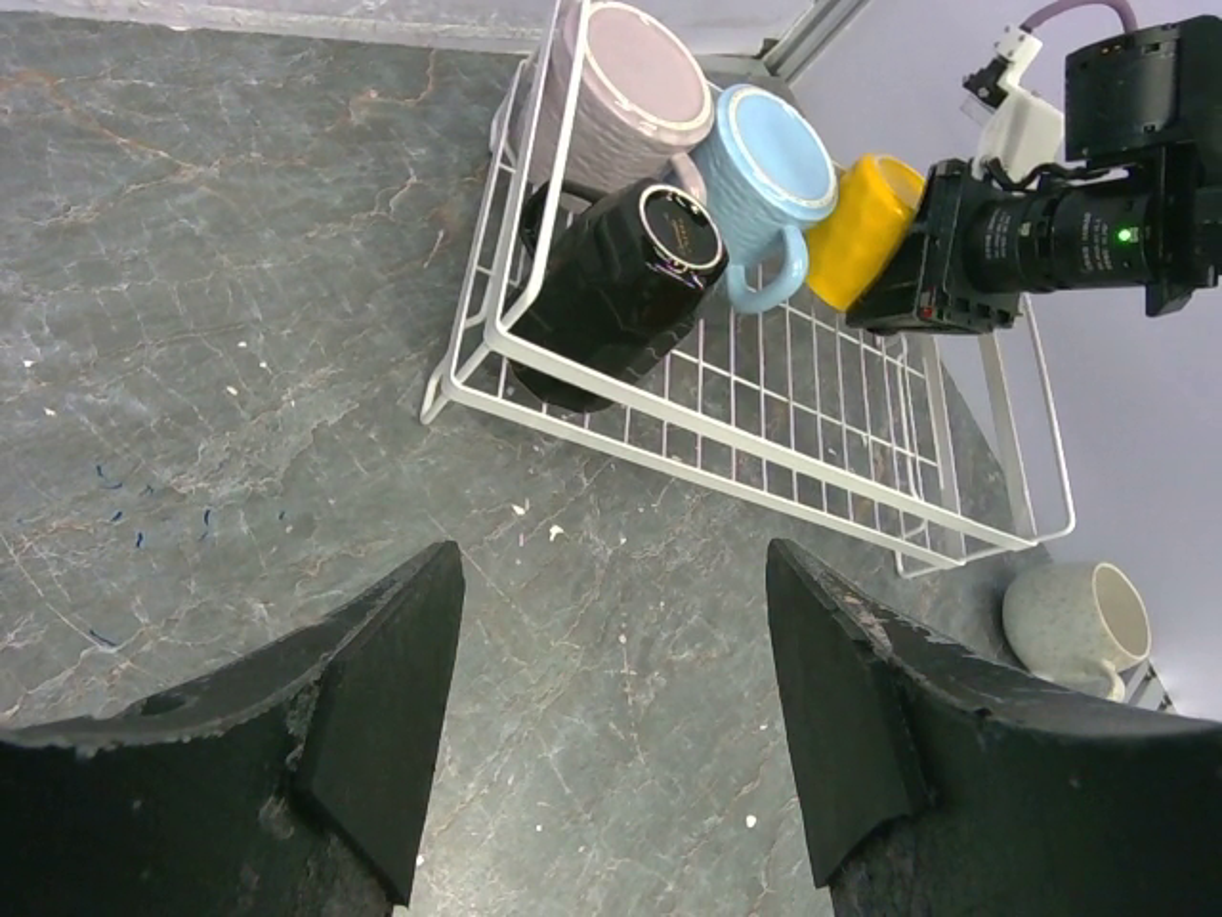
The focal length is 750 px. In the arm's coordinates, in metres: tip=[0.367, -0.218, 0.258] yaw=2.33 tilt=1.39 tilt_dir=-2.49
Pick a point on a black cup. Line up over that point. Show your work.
Black cup: pixel (638, 258)
Where the gripper would land: (342, 717)
Gap right in the image ≈ 0.063 m
Gap up in the image ≈ 0.177 m
Image right, in the arm's axes = (cos(yaw), sin(yaw)) = (cos(2.33), sin(2.33)) = (-0.688, 0.725)
Image up, in the arm's axes = (-sin(yaw), cos(yaw)) = (-0.725, -0.688)
Move = gap right · image right + gap up · image up = 0.063 · (-0.688, 0.725) + 0.177 · (-0.725, -0.688) = (-0.172, -0.076) m
New position = tip + move = (0.367, -0.218) + (-0.172, -0.076) = (0.195, -0.294) m
Distance to move = √((-0.172)² + (-0.076)²) = 0.188 m
Lined up before the move (within 0.02 m)? 0.188 ≥ 0.02, so no
